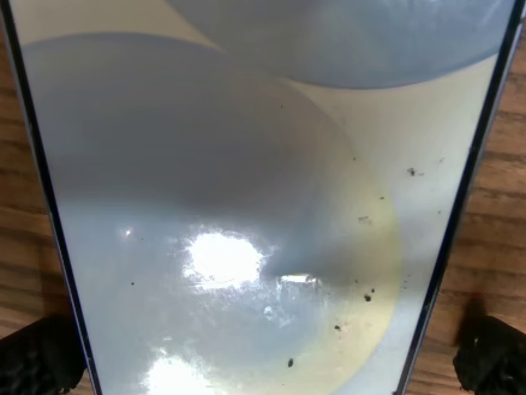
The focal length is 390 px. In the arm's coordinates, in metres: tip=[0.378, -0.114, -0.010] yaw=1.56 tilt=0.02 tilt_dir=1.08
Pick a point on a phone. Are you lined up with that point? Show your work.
Phone: at (259, 115)
Where the gripper would land: (250, 339)
Offset right in the picture ≈ 0.000 m
Offset up in the picture ≈ 0.056 m
Picture right, in the arm's axes = (cos(yaw), sin(yaw)) = (cos(1.56), sin(1.56)) = (0.011, 1.000)
Picture up, in the arm's axes = (-sin(yaw), cos(yaw)) = (-1.000, 0.011)
Move = offset right × picture right + offset up × picture up = 0.000 × (0.011, 1.000) + 0.056 × (-1.000, 0.011) = (-0.056, 0.001) m
Target = tip + move = (0.378, -0.114) + (-0.056, 0.001) = (0.322, -0.113) m
Distance to move = √((-0.056)² + 0.001²) = 0.056 m
Lined up (within 0.02 m)? 0.056 ≥ 0.02, so no
